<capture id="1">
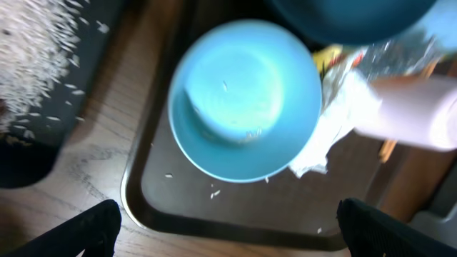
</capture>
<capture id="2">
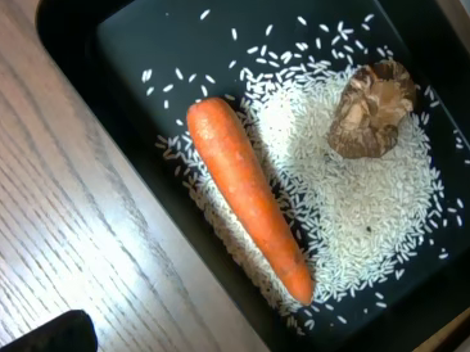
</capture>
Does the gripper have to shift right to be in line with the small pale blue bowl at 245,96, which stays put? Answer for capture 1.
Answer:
Yep
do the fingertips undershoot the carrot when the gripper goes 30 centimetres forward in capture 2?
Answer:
Nope
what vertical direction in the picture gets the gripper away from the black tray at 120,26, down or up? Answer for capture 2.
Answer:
Down
